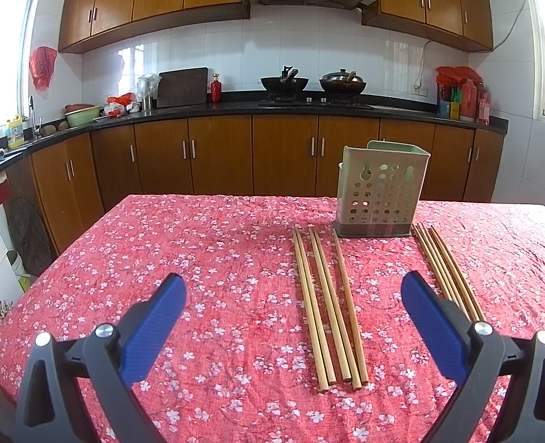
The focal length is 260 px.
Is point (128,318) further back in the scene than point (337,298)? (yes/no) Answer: No
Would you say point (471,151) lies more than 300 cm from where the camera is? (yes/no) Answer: No
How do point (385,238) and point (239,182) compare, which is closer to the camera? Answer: point (385,238)
